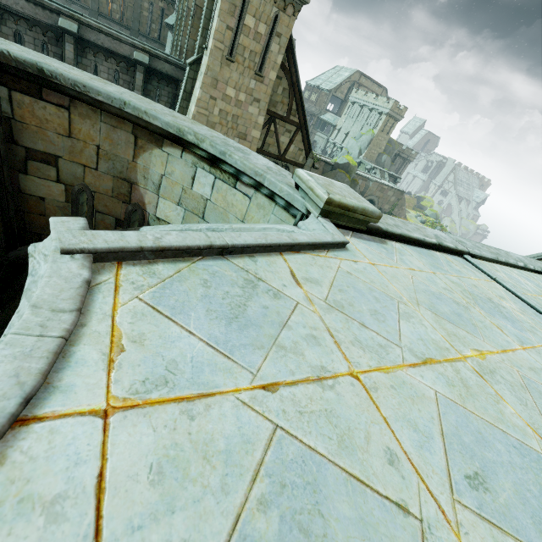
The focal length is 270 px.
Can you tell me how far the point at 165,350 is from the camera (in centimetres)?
121

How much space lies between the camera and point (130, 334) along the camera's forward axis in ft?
3.96

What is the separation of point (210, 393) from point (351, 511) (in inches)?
26.7

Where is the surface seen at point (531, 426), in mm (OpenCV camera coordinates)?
(1750, 1044, 1821)

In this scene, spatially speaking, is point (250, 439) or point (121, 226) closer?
point (250, 439)

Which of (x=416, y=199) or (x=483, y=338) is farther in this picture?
(x=416, y=199)

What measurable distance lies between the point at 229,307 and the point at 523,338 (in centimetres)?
347

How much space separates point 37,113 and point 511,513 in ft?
21.4

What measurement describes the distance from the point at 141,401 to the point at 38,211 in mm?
5747

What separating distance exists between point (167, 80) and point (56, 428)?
20284 millimetres

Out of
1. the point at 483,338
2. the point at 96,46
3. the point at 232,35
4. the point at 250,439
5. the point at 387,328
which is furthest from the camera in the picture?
the point at 96,46

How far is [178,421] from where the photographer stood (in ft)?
3.29

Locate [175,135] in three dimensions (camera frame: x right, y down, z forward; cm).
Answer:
(-147, -210, 419)

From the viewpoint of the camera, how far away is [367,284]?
102 inches

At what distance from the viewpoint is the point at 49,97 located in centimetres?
406

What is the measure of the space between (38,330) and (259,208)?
3460 millimetres

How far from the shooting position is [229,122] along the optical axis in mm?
14820

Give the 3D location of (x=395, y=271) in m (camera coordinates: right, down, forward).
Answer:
(1.45, 0.00, 3.14)

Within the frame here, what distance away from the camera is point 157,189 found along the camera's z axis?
189 inches

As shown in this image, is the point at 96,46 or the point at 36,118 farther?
the point at 96,46

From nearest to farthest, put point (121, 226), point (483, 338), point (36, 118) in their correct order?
point (483, 338) → point (36, 118) → point (121, 226)

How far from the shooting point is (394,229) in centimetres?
404

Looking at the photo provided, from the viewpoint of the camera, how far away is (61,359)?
3.33ft
